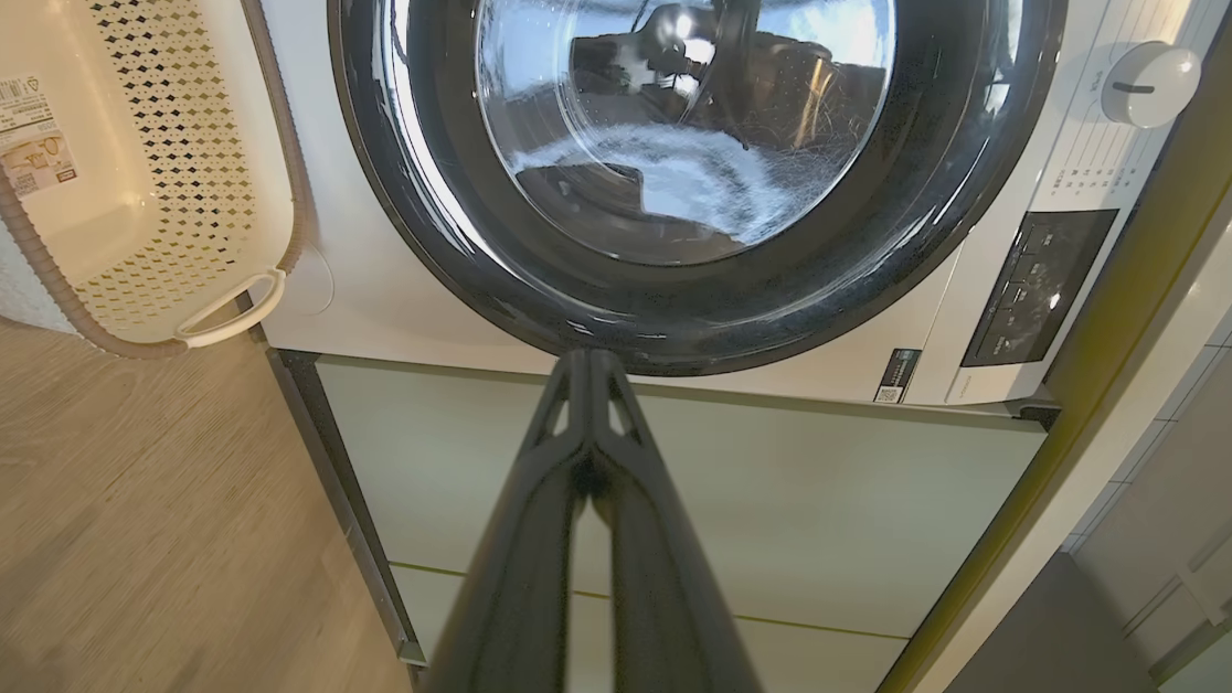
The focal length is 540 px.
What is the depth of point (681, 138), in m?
0.434
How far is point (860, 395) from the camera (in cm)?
50.9
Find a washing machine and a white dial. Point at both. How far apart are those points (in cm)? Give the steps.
Washing machine: at (741, 141), depth ~ 42.5 cm
White dial: at (1153, 81), depth ~ 34.3 cm
Offset across the image ~ 26.3 cm
Depth offset = 42.5 - 34.3 = 8.2 cm
Straight-line distance = sqrt(offset across the image**2 + depth offset**2) = sqrt(26.3**2 + 8.2**2) = 27.5 cm
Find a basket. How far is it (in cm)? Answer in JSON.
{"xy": [98, 185], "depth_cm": 43.8}
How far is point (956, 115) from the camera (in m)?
0.369
